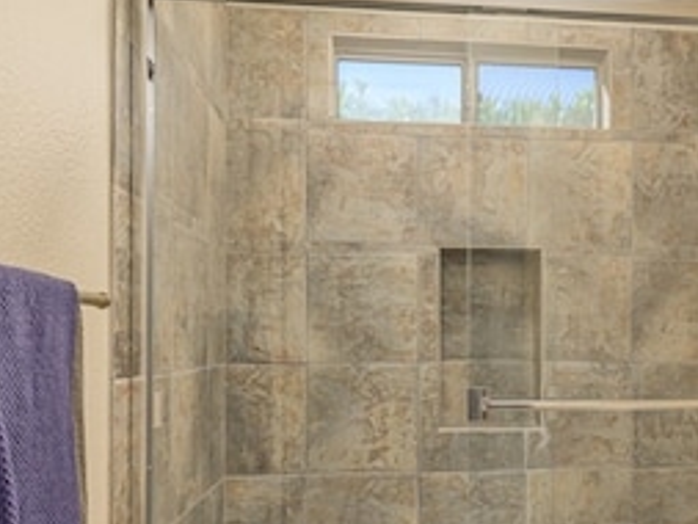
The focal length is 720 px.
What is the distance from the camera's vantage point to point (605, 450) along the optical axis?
160 cm

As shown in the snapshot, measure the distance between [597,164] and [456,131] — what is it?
13.4 inches

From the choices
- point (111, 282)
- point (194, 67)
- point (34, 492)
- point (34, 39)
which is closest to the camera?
point (34, 492)

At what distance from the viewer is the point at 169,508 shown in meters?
1.59

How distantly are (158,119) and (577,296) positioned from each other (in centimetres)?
98

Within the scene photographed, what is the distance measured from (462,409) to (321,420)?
43cm

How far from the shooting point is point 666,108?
168 centimetres

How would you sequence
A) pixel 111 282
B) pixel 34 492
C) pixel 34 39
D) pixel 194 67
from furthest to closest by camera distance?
1. pixel 194 67
2. pixel 111 282
3. pixel 34 39
4. pixel 34 492

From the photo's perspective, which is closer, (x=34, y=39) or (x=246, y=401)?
(x=34, y=39)

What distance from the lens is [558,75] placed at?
1.64m

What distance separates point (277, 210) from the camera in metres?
1.90

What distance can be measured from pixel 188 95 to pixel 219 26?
180 millimetres

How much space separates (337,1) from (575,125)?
589mm

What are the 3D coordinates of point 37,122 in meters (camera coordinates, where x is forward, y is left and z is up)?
(1.13, 0.42, 0.19)

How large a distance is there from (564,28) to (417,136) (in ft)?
1.37

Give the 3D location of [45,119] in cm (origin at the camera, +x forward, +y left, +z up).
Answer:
(116, 42, 20)

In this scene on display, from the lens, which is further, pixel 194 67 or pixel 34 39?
pixel 194 67

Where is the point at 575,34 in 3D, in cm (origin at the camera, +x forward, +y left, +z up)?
(161, -51, 50)

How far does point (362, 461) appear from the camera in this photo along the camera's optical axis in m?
1.83

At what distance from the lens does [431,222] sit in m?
1.74

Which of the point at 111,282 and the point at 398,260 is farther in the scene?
the point at 398,260

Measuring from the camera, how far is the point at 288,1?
1587 millimetres

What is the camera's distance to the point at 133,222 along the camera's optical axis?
4.95 ft
